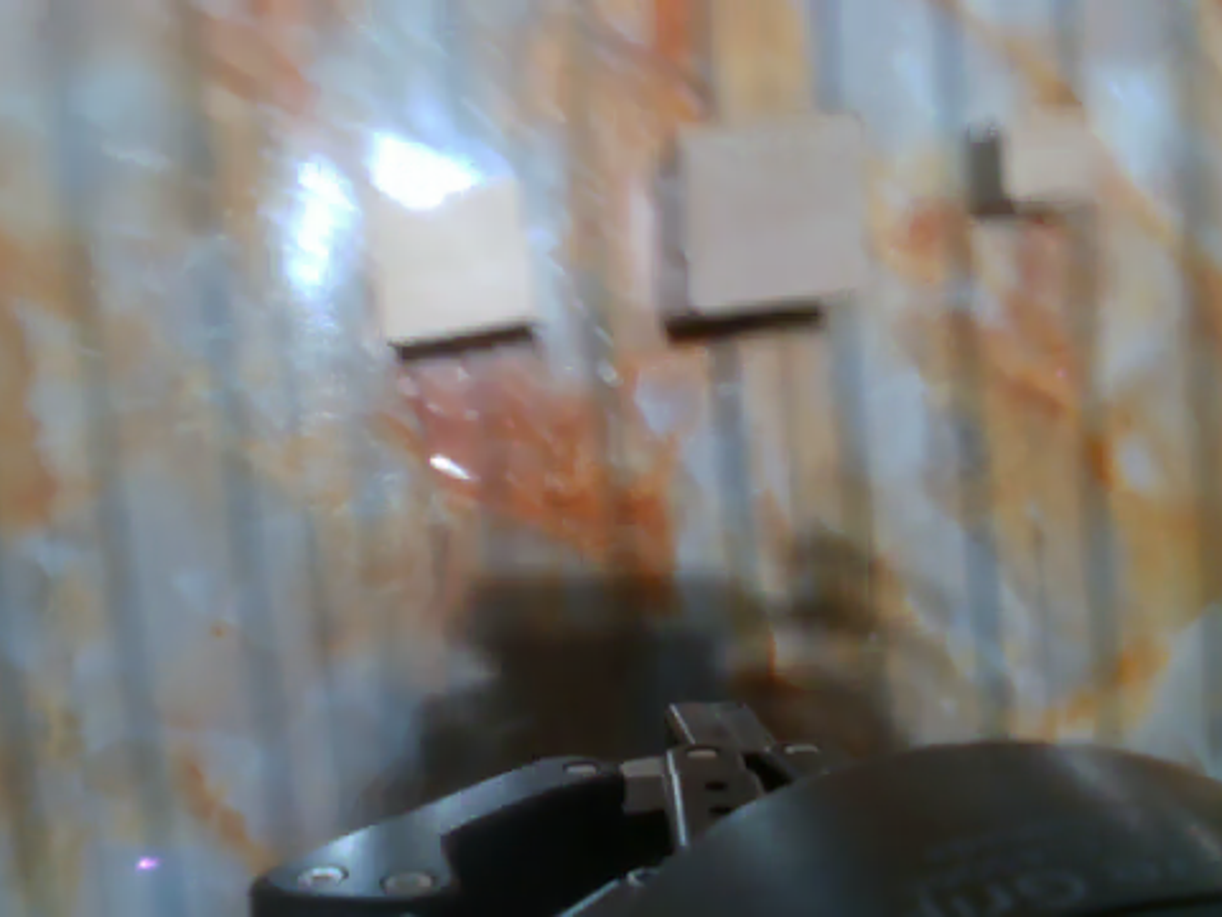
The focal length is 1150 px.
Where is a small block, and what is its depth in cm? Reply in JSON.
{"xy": [775, 245], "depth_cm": 36.3}
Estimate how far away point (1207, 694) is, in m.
0.45
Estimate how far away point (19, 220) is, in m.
0.41
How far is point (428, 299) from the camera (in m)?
0.37
